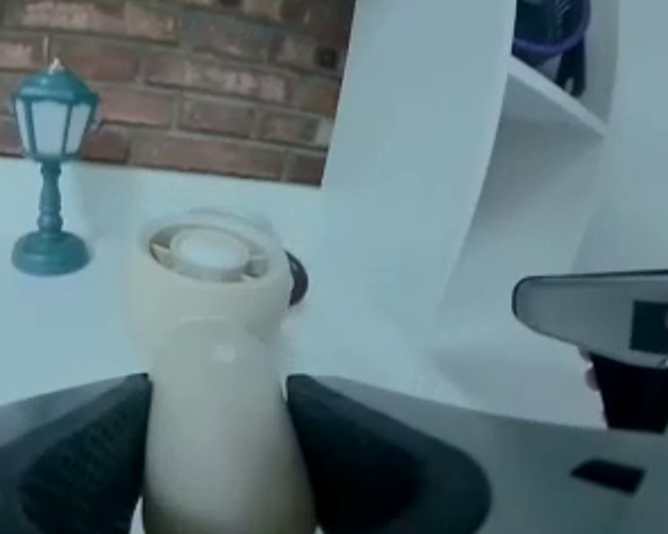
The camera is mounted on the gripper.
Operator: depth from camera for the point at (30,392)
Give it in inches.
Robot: 5.8 inches
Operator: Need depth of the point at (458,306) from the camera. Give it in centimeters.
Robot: 43.8 centimeters
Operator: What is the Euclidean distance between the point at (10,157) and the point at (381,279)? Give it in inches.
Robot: 20.1 inches
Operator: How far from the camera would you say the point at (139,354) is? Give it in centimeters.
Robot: 21.4 centimeters
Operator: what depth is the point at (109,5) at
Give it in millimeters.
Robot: 296 millimeters
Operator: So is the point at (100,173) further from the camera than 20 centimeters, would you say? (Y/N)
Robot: Y
